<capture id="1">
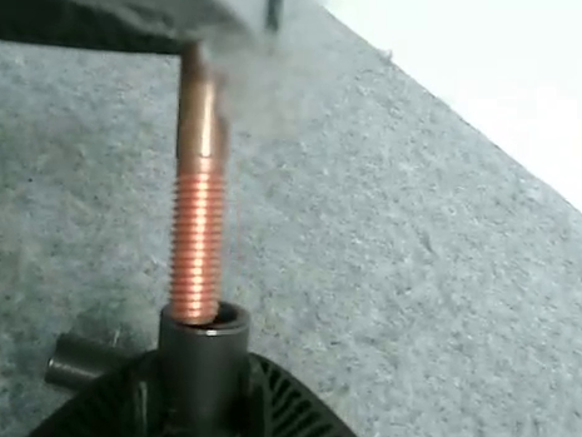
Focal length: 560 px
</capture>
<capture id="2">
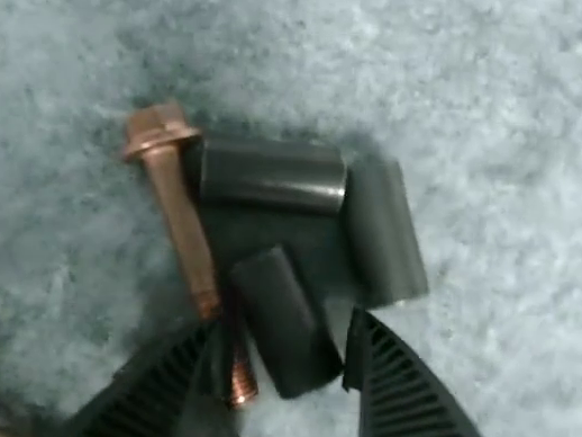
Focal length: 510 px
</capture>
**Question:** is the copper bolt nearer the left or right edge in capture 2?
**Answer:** left

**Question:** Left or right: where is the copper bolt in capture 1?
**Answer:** left

